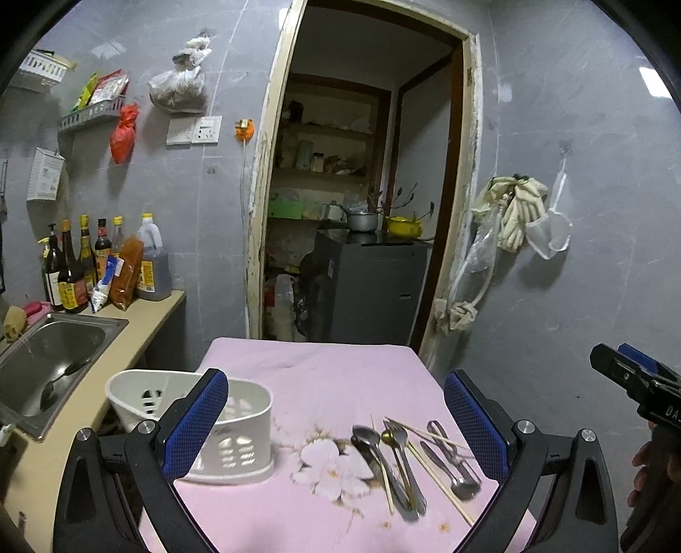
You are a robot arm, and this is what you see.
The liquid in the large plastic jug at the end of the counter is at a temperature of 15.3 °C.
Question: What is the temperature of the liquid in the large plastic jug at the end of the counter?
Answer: The liquid in the jug is at 15.3 °C.

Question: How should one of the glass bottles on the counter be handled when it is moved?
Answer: Grip firmly and keep upright.

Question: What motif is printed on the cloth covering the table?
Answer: A large pale flower.

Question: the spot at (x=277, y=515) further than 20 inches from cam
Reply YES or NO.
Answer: NO.

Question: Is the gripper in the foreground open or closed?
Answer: It is open.

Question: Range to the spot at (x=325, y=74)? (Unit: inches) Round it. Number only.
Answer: 59

